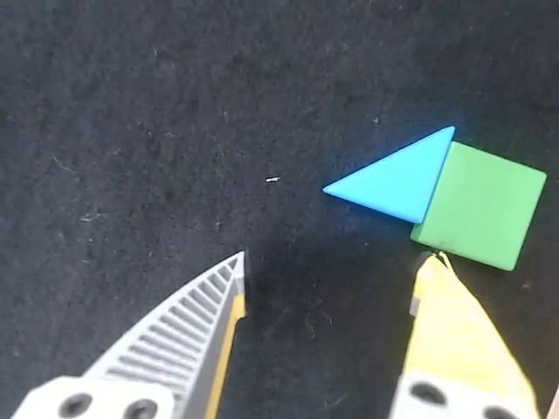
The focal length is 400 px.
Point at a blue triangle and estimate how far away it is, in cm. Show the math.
Position in the image: (398, 179)
Edges: (387, 156), (420, 222)
Apparent size = √((420 − 387)² + (222 − 156)²) = 74 px
Actual size ≈ 2.4 cm
Distance from the camera = focal length × actual size / apparent size = 400 × 2.4 / 74 = 13.0 cm
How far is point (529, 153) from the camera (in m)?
0.139
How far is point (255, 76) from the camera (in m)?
0.132
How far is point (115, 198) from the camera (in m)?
0.132
